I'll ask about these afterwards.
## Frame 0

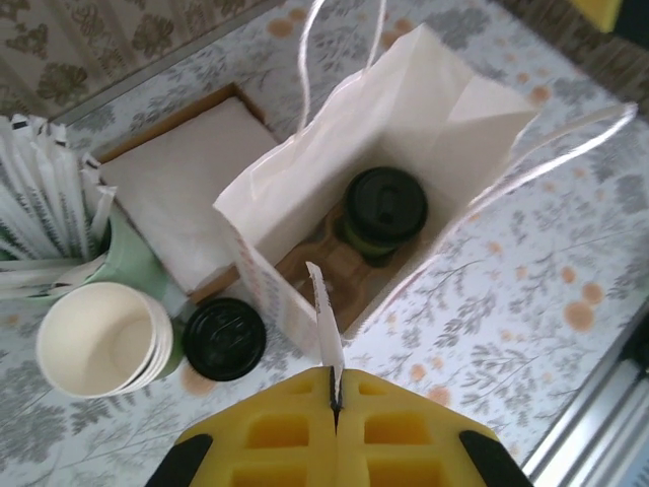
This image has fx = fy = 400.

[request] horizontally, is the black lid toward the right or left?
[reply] Left
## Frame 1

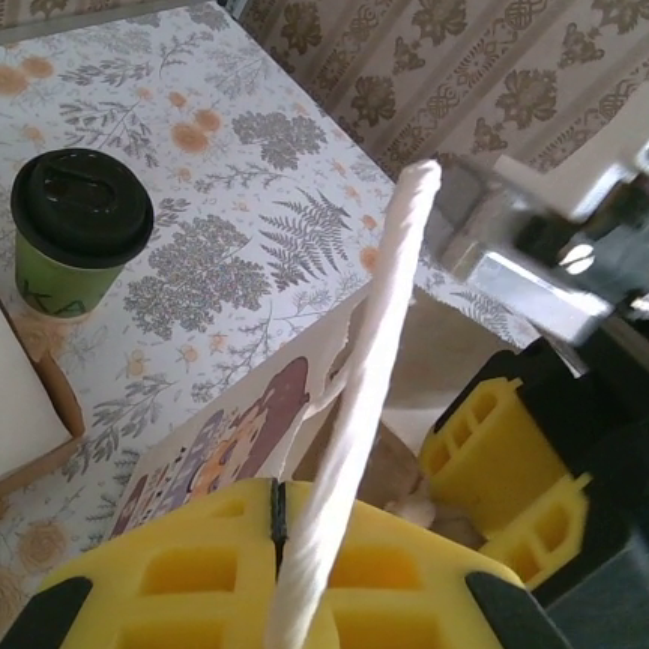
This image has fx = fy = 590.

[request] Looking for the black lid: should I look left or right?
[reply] Left
